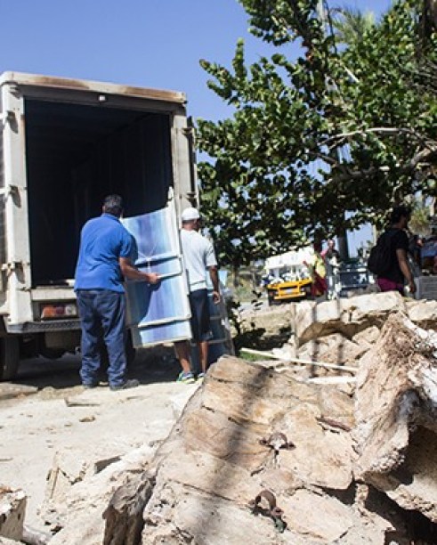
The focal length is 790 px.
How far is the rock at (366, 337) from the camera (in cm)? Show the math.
Opposite edges: (376, 326), (358, 345)
True size ≈ 23.3 cm
Size in the image = √((376 − 358)² + (345 − 326)²) = 26 px
Depth = focal length × true size / size in the image = 790 × 23.3 / 26 = 708.0 cm
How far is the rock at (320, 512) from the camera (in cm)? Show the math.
Opposite edges: (279, 503), (351, 526)
True size ≈ 28.7 cm
Size in the image = √((351 − 279)² + (526 − 503)²) = 76 px
Depth = focal length × true size / size in the image = 790 × 28.7 / 76 = 298.3 cm
